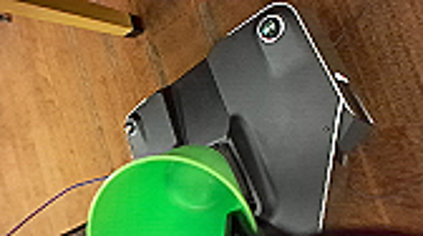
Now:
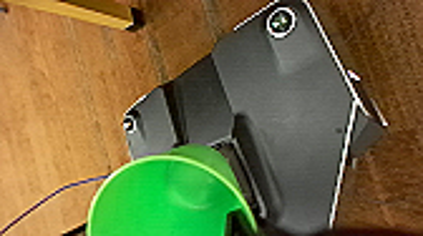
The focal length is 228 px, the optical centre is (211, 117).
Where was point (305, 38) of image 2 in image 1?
[293, 43]
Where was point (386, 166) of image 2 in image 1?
[378, 162]
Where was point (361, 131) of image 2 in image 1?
[348, 129]
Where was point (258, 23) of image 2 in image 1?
[249, 30]
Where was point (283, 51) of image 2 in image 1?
[273, 55]
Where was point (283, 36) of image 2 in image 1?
[273, 41]
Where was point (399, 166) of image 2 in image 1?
[390, 162]
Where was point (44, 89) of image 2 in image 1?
[47, 94]
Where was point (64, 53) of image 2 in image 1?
[66, 60]
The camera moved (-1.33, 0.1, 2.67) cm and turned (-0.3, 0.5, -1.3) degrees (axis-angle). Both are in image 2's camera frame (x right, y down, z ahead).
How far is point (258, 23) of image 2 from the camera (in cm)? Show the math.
In image 1: (249, 30)
Lens distortion: small
With the camera's turn undone = (249, 30) rotated by (0.3, -0.5, 1.3) degrees = (249, 30)
Disparity in x = 249 - 258 = -9 px, too small to triangulate
Estimated depth ≈ 46.9 cm
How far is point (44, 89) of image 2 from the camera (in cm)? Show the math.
In image 1: (47, 94)
Lens distortion: small
With the camera's turn undone = (47, 94) rotated by (0.3, -0.5, 1.3) degrees = (44, 89)
Disparity in x = 44 - 44 = 0 px, too small to triangulate
Estimated depth ≈ 166.6 cm
